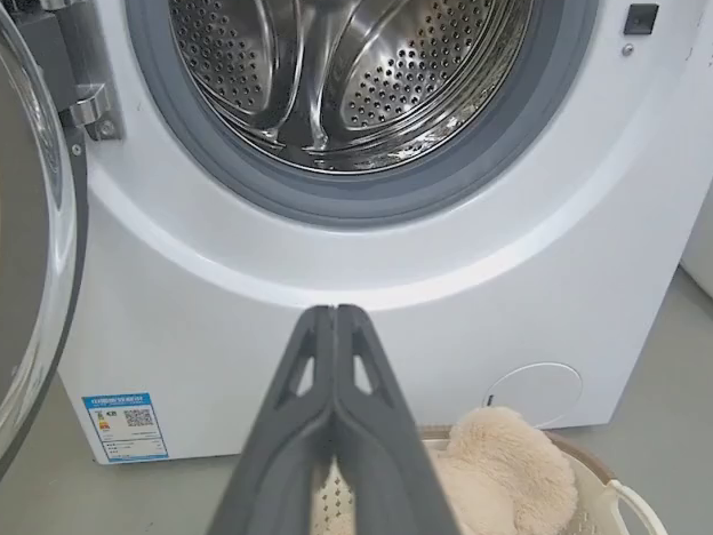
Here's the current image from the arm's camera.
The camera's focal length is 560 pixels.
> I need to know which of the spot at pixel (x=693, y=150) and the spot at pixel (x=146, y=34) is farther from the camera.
Farther: the spot at pixel (x=693, y=150)
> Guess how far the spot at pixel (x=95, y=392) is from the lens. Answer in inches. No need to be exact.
That's 22 inches.
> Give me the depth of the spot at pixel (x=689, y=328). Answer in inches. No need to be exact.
Looks like 34 inches.
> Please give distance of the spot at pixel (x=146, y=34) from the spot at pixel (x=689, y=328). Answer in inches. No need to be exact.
I get 34 inches.
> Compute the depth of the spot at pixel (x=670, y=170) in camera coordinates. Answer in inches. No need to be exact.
19 inches or so.
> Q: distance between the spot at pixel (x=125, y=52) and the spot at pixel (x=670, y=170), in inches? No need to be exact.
I get 18 inches.
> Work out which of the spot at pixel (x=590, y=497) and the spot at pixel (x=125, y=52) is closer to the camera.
The spot at pixel (x=125, y=52), I think.
